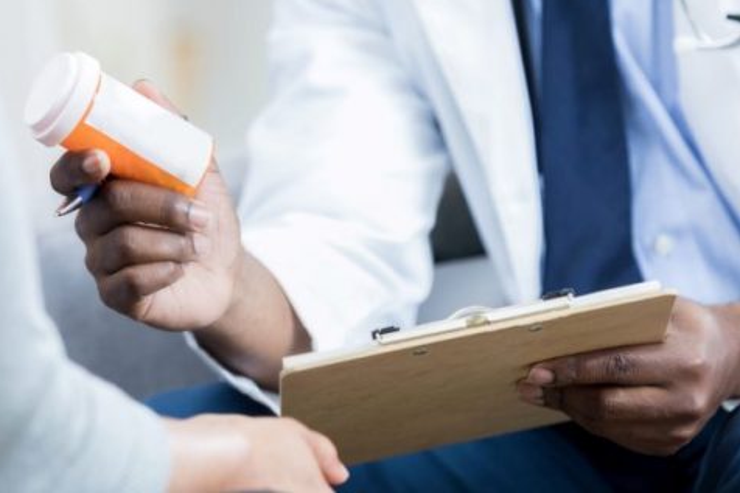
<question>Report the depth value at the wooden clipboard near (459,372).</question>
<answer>It's 52 inches away.</answer>
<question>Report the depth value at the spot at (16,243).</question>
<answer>It's 43 inches away.</answer>
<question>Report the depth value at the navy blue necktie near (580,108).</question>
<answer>It's 62 inches away.</answer>
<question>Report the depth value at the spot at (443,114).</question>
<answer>It's 64 inches away.</answer>
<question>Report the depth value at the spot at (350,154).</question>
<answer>It's 64 inches away.</answer>
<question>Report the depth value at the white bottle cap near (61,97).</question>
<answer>It's 48 inches away.</answer>
